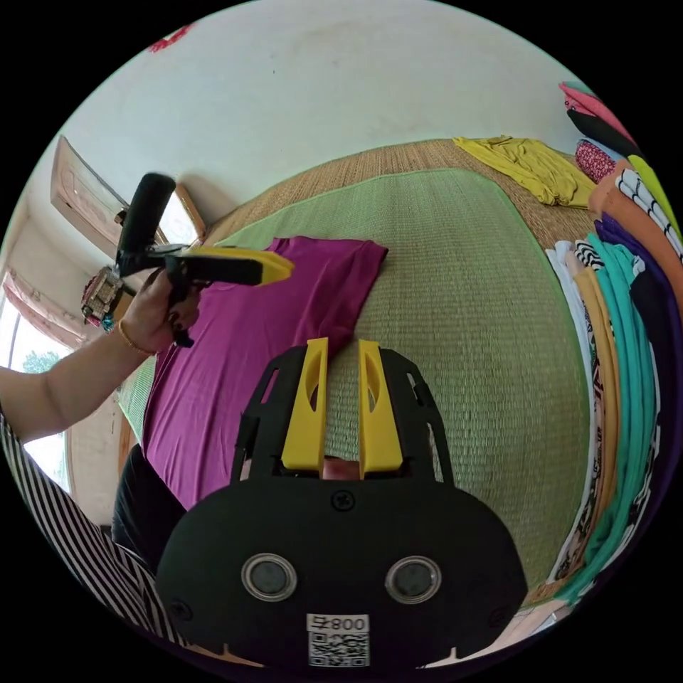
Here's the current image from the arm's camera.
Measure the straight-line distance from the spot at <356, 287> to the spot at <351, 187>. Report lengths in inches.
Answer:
The distance is about 13.3 in.
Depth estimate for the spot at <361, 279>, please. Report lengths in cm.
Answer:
Looks like 25.7 cm.
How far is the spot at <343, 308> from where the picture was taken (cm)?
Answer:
About 24.9 cm from the camera.
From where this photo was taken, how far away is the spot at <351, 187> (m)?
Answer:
About 0.396 m from the camera.
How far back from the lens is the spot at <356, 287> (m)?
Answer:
Depth: 0.256 m.
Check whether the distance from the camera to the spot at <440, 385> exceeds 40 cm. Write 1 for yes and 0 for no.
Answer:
0
